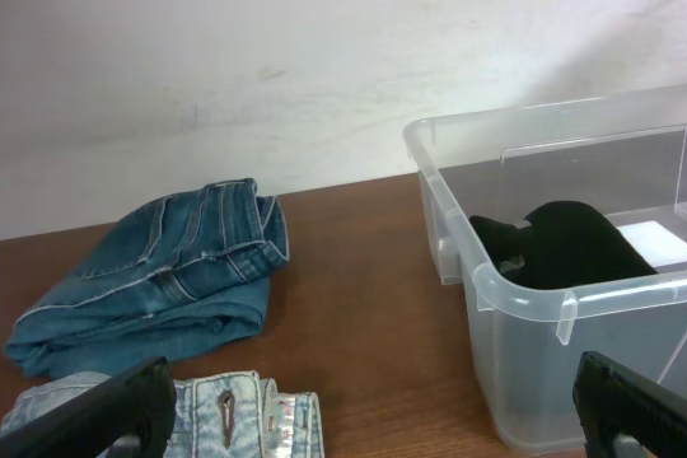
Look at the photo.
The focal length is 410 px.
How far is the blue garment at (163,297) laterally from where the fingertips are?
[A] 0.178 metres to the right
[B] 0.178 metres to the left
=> [B]
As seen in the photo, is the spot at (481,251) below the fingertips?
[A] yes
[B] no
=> [B]
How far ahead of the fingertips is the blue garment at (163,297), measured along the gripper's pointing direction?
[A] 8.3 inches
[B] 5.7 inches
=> [A]
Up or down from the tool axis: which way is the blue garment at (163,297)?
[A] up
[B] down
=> [B]
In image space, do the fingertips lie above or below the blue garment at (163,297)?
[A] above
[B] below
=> [B]
